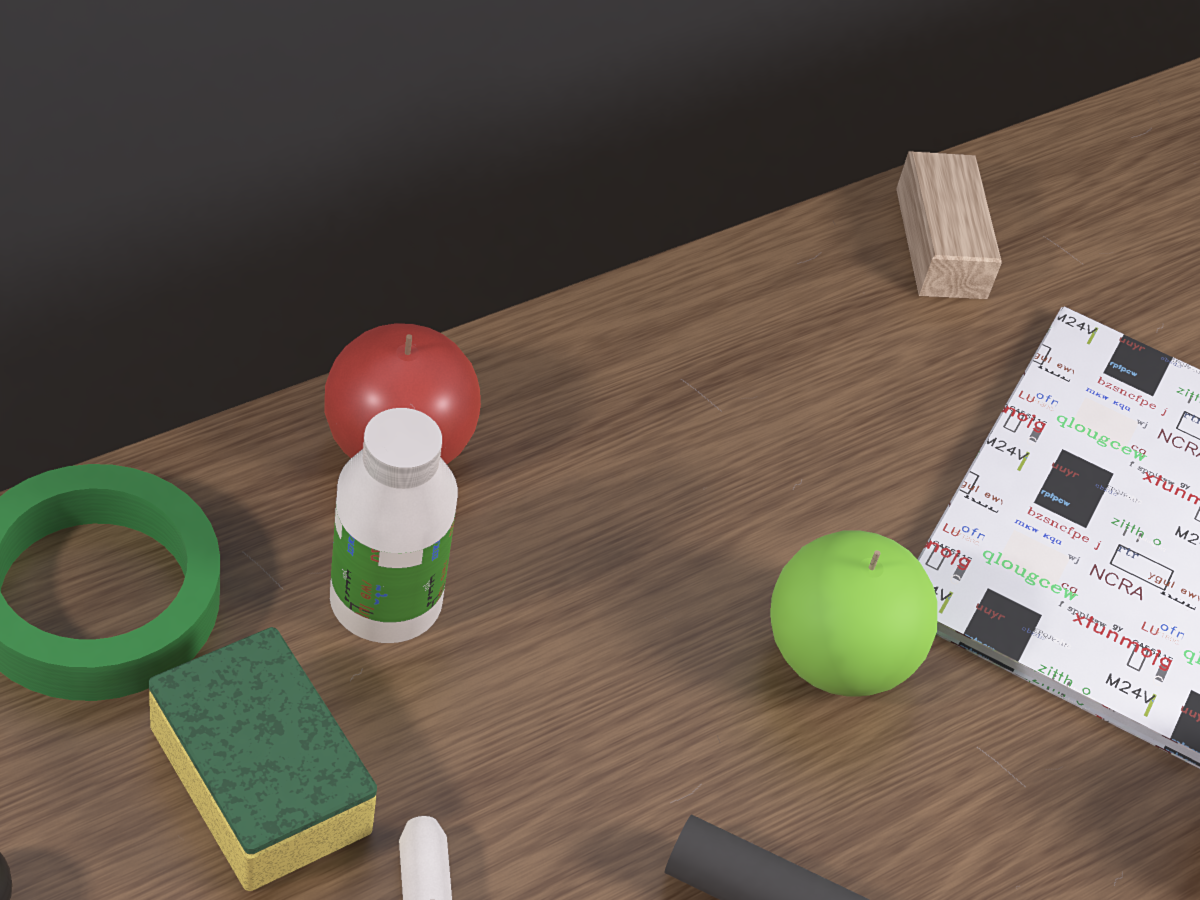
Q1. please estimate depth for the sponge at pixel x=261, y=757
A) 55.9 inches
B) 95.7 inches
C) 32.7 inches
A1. C

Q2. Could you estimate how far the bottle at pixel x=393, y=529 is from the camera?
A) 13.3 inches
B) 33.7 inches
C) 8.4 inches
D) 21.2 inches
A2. B

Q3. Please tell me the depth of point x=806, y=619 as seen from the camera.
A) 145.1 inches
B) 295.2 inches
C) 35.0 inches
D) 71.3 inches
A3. C

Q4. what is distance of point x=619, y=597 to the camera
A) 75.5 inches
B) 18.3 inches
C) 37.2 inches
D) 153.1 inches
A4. C

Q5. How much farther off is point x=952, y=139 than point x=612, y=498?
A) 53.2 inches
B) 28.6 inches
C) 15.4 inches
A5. B

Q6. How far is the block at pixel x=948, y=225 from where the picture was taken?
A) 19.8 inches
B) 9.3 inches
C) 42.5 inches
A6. C

